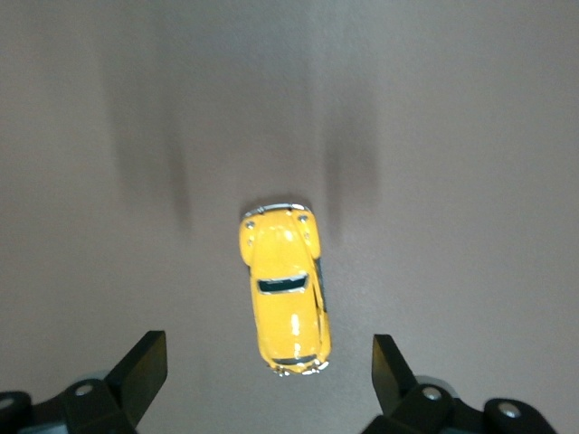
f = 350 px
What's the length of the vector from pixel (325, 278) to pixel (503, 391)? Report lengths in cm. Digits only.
15.2

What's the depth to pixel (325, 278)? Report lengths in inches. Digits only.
9.1

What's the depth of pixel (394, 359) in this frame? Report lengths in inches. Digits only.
5.0

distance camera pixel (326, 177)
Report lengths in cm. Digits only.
21.6

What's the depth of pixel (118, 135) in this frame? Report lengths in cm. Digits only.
21.3

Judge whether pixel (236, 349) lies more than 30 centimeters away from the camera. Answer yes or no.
No

